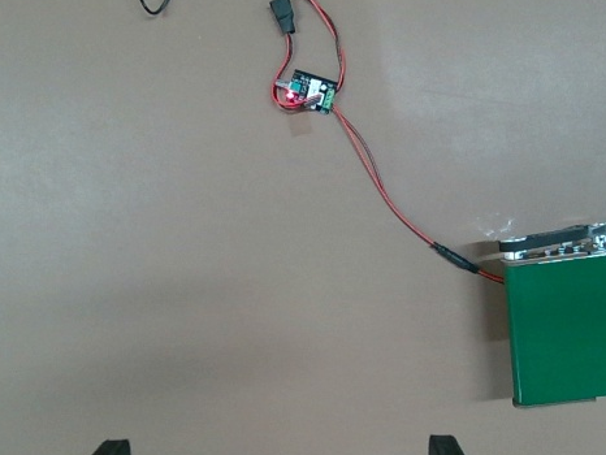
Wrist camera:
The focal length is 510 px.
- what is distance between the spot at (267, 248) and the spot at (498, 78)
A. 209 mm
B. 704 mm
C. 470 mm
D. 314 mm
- D
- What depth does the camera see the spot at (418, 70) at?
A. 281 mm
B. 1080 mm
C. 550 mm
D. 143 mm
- C
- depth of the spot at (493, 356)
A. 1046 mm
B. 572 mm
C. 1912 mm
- B
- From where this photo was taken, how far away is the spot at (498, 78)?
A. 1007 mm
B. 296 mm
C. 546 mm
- C
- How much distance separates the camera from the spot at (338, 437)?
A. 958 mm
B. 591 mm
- B
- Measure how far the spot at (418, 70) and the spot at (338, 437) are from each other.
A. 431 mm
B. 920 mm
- A
